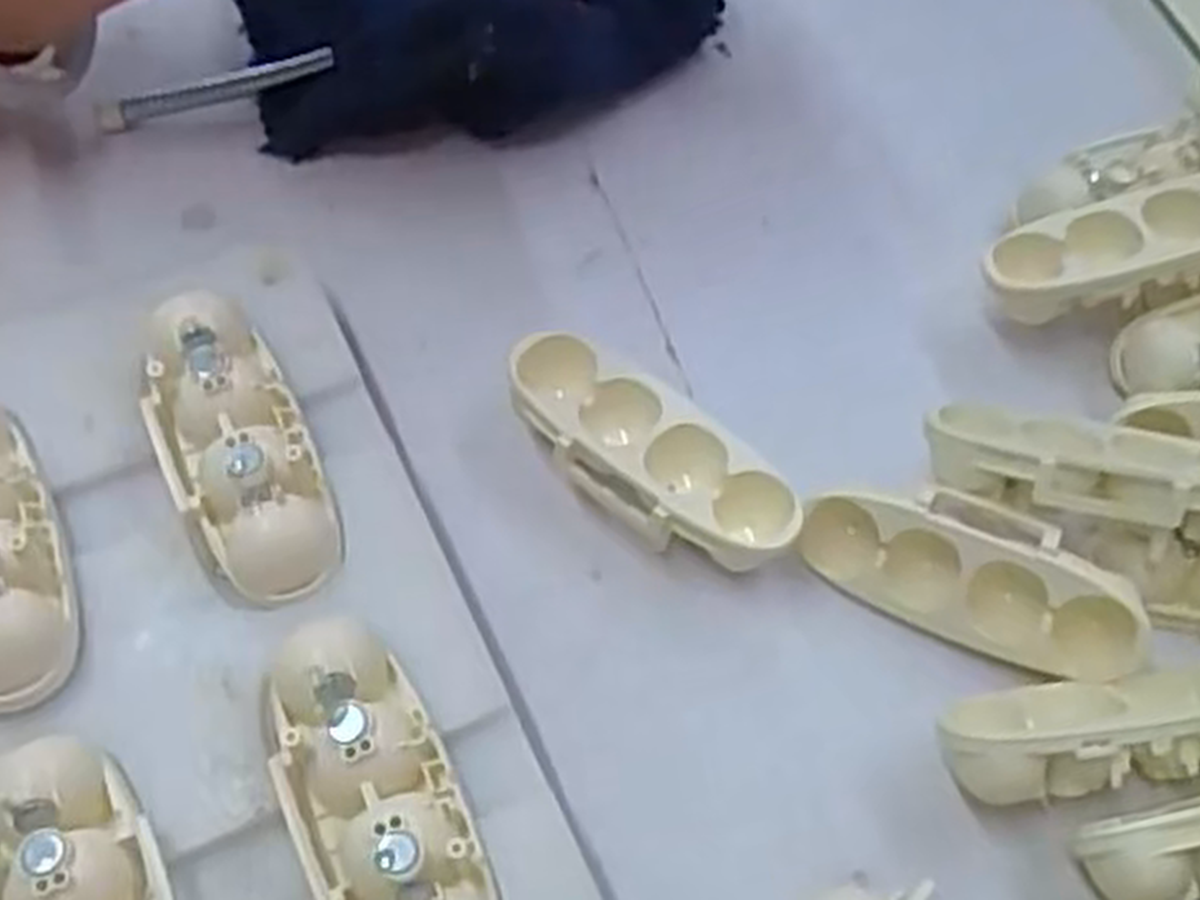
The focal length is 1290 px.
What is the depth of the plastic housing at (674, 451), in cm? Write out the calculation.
Endpoints: (513, 347), (779, 554)
Actual size ~ 6.6 cm
Size in pixels = sqrt((779 - 513)**2 + (554 - 347)**2) = 337 px
Depth = focal length * actual size / size in pixels = 1290 * 6.6 / 337 = 25.3 cm
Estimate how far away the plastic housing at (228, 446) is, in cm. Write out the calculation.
Endpoints: (170, 297), (297, 597)
Actual size ~ 5.8 cm
Size in pixels = sqrt((297 - 170)**2 + (597 - 297)**2) = 326 px
Depth = focal length * actual size / size in pixels = 1290 * 5.8 / 326 = 23.0 cm
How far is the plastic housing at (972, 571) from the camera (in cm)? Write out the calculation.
Endpoints: (805, 511), (1150, 638)
Actual size ~ 6.7 cm
Size in pixels = sqrt((1150 - 805)**2 + (638 - 511)**2) = 368 px
Depth = focal length * actual size / size in pixels = 1290 * 6.7 / 368 = 23.5 cm
